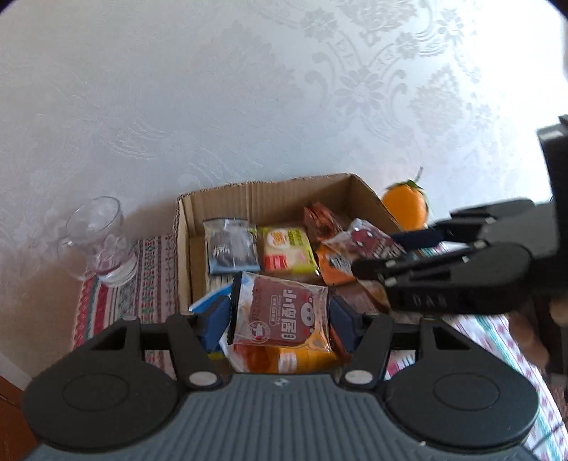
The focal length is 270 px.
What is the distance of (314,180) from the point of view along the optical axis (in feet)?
1.193

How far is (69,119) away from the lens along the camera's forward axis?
221 millimetres

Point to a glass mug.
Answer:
(98,241)

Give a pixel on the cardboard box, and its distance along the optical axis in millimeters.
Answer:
[269,195], 358 millimeters

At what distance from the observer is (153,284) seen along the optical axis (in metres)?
0.306

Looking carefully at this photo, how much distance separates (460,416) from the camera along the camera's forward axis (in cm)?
3.8

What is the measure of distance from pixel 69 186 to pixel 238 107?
10.02 inches

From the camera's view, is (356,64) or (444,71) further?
(444,71)

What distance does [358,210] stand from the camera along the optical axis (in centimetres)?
38.0

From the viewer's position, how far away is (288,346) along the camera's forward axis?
0.141 metres

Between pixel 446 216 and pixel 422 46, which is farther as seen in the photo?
pixel 446 216

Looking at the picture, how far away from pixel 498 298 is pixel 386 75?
0.353m

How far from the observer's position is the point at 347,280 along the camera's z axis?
294 millimetres

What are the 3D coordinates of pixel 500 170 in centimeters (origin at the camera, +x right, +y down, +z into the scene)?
(63.6, -19.7, 55.3)

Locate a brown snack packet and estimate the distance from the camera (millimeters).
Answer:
[280, 312], 152 millimeters

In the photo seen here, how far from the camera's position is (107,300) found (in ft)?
0.921

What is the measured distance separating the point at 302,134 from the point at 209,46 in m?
0.172

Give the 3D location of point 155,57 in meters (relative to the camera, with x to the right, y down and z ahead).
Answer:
(-0.140, -0.201, 0.221)

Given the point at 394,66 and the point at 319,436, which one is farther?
the point at 394,66

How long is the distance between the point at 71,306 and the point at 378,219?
1.870ft
